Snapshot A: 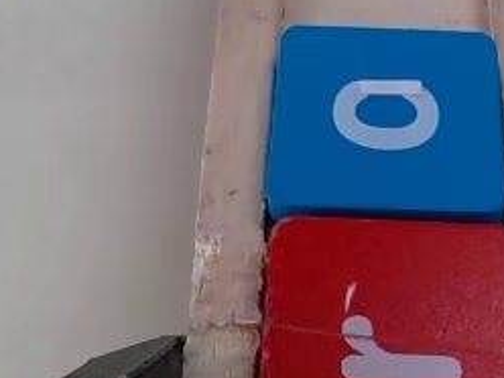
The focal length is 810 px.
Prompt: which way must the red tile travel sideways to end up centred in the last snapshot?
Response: left

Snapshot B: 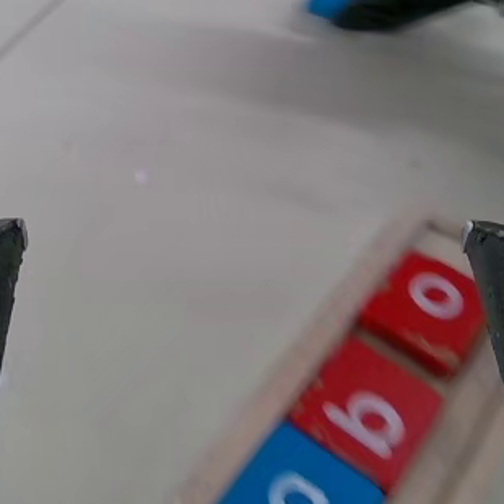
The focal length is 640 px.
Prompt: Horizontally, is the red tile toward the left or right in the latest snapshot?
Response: right

